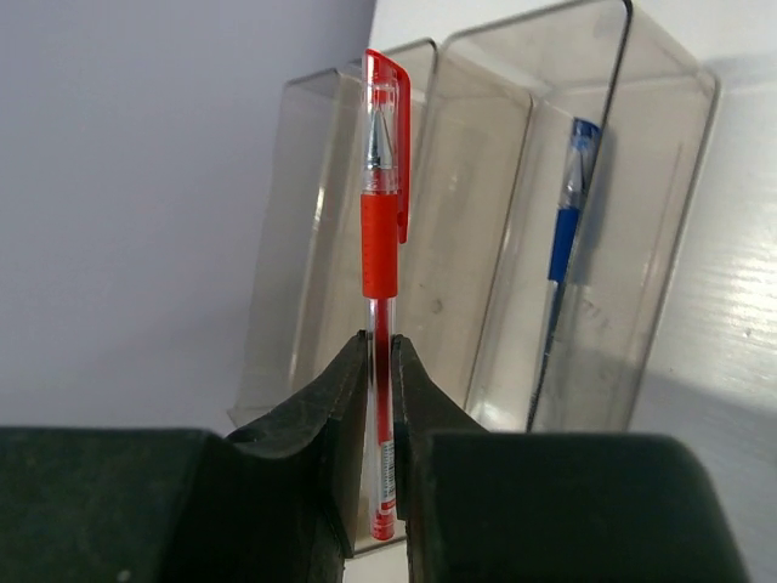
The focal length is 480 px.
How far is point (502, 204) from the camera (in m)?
0.223
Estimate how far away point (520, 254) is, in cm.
21.6
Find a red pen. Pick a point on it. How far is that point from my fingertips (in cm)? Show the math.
Where the fingertips would meet: at (380, 349), depth ≈ 14.9 cm
Red pen: at (380, 231), depth ≈ 13.0 cm
Forward = object depth - fingertip depth = 13.0 - 14.9 = -1.9 cm
Right of the fingertips ≈ 0.1 cm
Down from the fingertips ≈ -3.4 cm
Distance = √(forward² + right² + down²) = √((-1.9)² + 0.1² + (-3.4)²) = 3.9 cm
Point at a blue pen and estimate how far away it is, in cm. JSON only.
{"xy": [565, 249], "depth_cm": 18.6}
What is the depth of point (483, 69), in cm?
19.0
